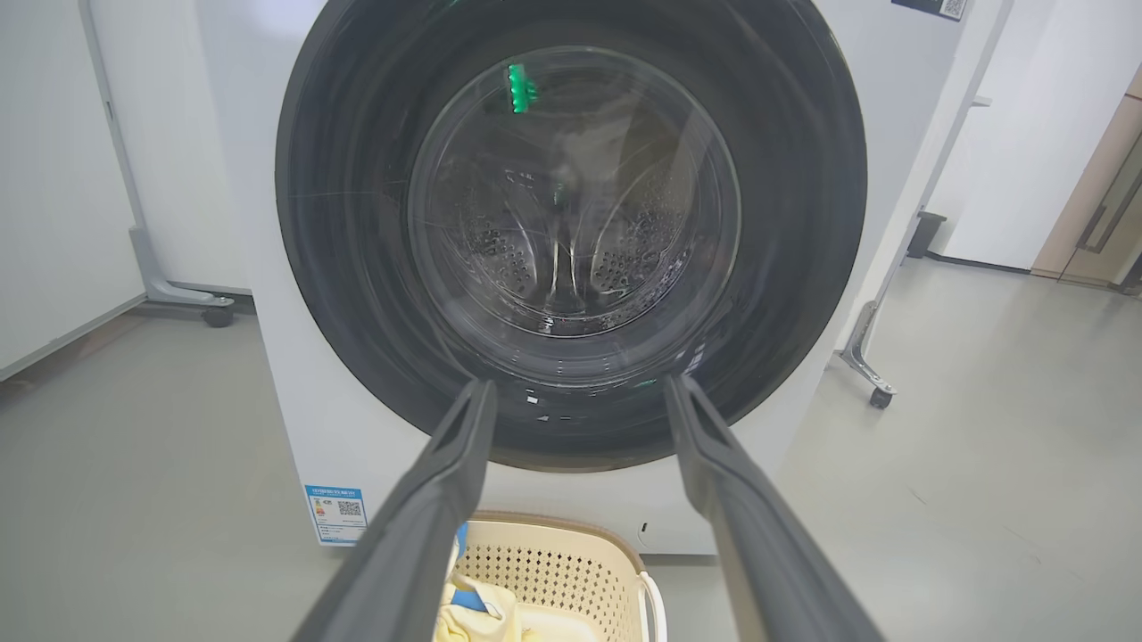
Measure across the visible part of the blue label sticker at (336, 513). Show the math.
Physical span: about 6.6 cm
Opposite edges: (314, 517), (364, 509)
Span in the image = sqrt((364 - 314)^2 + (517 - 509)^2) = 51 px
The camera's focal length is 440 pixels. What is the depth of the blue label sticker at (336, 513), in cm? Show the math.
Distance from the camera = focal length * physical span / span in the image = 440 * 6.6 / 51 = 56.9 cm
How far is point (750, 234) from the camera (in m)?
0.380
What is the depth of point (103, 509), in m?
0.598
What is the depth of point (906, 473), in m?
0.911
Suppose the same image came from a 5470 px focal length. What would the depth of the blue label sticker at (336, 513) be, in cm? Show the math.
Distance from the camera = focal length * physical span / span in the image = 5470 * 6.6 / 51 = 707.9 cm
